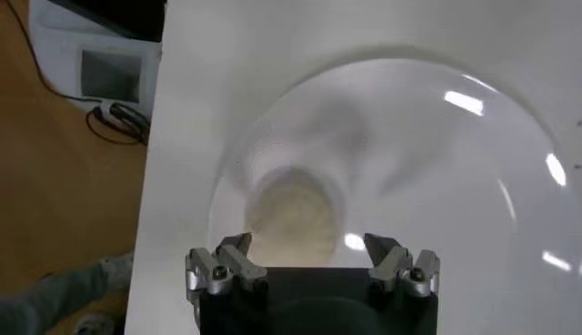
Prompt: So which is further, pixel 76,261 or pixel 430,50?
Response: pixel 76,261

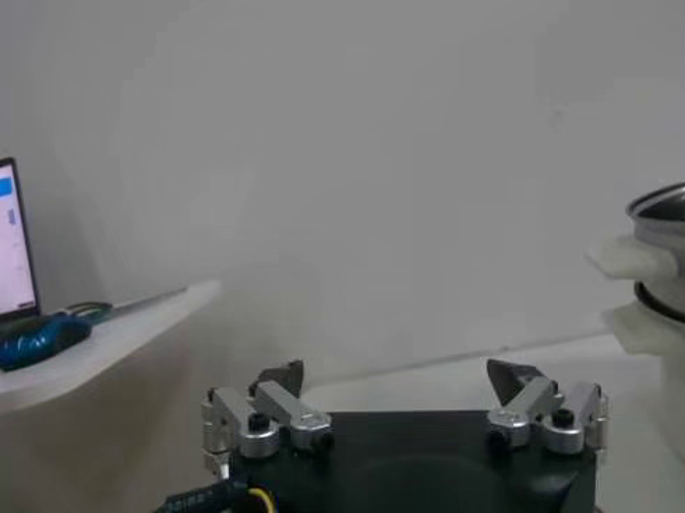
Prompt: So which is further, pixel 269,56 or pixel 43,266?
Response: pixel 43,266

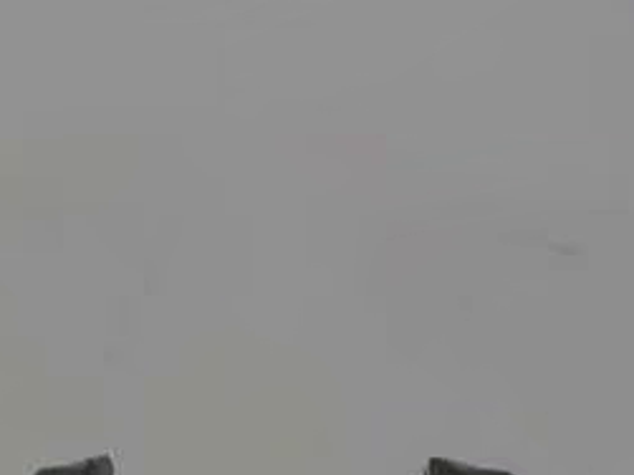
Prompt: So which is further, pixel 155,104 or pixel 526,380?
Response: pixel 155,104

